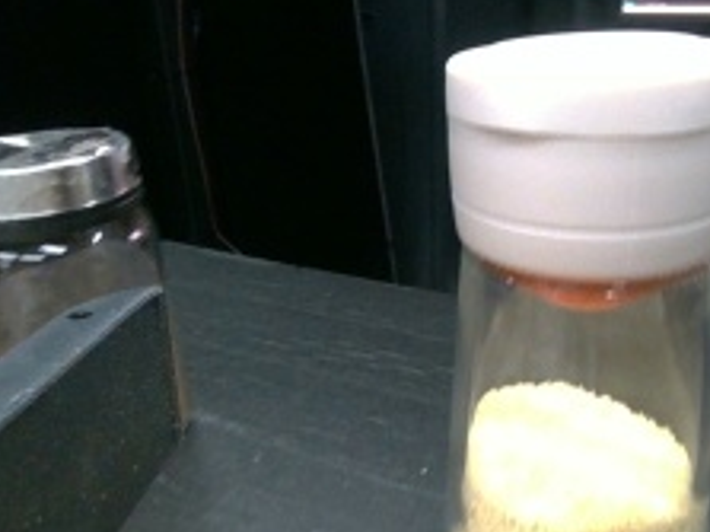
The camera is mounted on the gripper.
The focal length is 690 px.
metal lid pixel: x=42, y=186
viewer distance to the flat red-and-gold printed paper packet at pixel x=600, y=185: Flat red-and-gold printed paper packet not visible
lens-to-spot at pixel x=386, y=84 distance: 176.4 cm
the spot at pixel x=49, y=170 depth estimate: 20.5 cm
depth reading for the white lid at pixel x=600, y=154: 11.5 cm
